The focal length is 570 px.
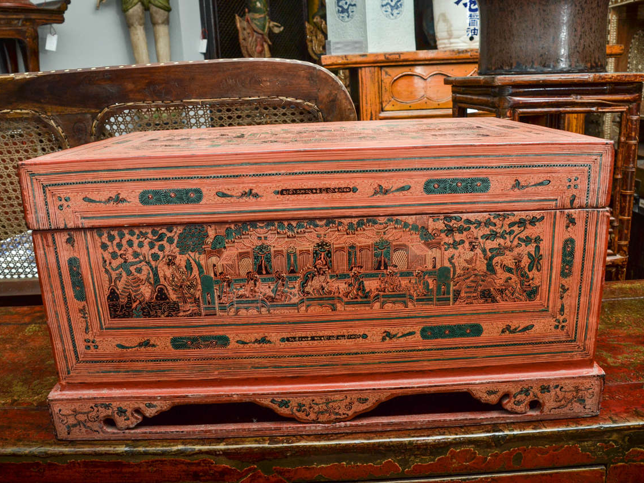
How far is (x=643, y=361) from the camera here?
33.3 inches

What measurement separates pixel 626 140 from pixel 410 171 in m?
1.10

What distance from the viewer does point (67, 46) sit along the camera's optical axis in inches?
145

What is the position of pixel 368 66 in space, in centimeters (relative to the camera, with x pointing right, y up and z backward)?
(19, 72, -234)

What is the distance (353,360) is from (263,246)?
18 centimetres

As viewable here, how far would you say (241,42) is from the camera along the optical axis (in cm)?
360

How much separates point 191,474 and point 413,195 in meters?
0.44

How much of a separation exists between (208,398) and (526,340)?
0.40 metres

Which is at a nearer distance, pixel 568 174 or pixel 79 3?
pixel 568 174

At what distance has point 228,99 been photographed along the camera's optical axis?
1185 millimetres

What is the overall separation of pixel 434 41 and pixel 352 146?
2.51 m

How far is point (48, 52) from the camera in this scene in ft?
11.9

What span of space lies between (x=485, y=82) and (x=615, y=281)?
55 cm

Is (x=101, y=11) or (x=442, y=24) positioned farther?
(x=101, y=11)

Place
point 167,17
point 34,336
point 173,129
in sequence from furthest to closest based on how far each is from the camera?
point 167,17, point 173,129, point 34,336

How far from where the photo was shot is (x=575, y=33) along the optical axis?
1.35m

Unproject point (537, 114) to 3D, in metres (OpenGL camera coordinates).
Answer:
(0.52, 0.31, -1.37)

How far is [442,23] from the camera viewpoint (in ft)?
7.61

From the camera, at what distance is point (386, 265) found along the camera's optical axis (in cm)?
67

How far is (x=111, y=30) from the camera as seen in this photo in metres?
3.76

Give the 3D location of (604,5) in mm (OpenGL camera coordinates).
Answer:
(676, 564, -1357)

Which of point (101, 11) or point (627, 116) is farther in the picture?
point (101, 11)

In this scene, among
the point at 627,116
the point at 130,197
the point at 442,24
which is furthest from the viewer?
the point at 442,24
